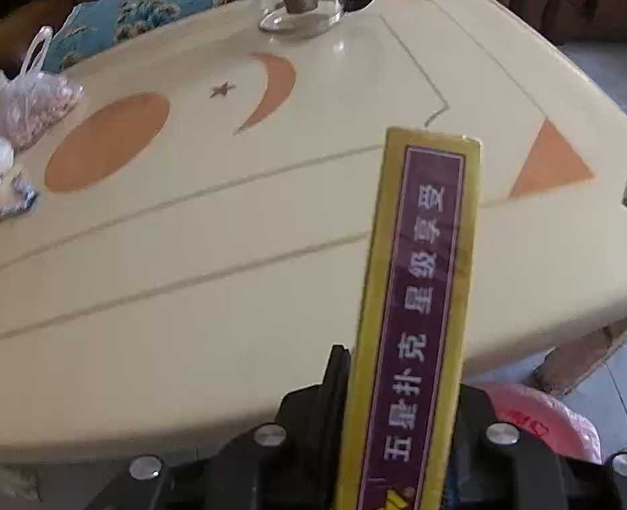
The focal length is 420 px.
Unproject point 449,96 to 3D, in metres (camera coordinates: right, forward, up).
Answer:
(0.145, 0.415, 0.176)

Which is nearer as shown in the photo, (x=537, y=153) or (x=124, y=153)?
(x=537, y=153)

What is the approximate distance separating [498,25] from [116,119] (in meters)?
0.58

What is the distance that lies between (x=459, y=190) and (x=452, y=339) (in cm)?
2.6

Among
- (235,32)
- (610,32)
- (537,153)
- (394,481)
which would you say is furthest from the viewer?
(610,32)

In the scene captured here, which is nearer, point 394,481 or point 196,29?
point 394,481

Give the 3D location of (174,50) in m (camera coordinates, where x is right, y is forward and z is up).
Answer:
(-0.253, 0.628, 0.347)

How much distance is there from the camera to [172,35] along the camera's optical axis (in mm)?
679

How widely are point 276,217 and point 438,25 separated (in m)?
0.40

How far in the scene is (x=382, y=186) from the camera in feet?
0.23

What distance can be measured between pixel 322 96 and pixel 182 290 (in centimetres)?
26.7

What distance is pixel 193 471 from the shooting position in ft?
0.24

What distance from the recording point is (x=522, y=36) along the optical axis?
0.48 metres

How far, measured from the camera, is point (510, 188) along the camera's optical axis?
0.33 meters

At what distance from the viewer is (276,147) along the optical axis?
1.353 ft

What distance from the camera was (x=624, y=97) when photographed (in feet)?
3.45

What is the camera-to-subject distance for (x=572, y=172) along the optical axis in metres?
0.32
